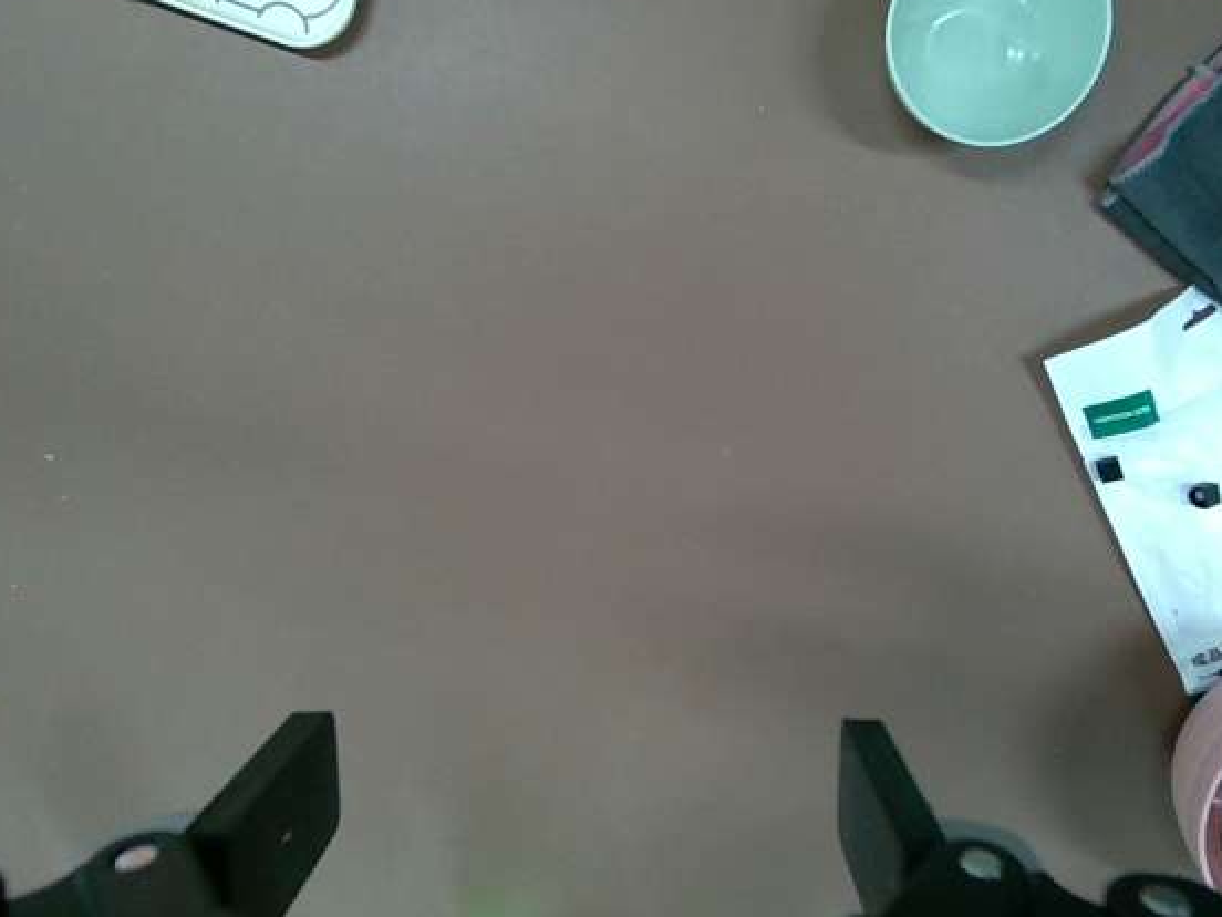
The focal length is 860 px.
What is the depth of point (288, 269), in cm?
54.8
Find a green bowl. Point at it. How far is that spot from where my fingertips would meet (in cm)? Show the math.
Where the fingertips would meet: pixel (595, 741), depth ≈ 16.4 cm
Green bowl: pixel (1003, 5), depth ≈ 48.8 cm
Ahead = object depth - fingertip depth = 48.8 - 16.4 = 32.4 cm
Right of the fingertips ≈ 21.3 cm
Down from the fingertips ≈ -30.3 cm
Straight-line distance = sqrt(ahead^2 + right^2 + down^2) = sqrt(32.4^2 + 21.3^2 + (-30.3)^2) = 49.2 cm
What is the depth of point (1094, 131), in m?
0.52
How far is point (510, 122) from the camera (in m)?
0.53
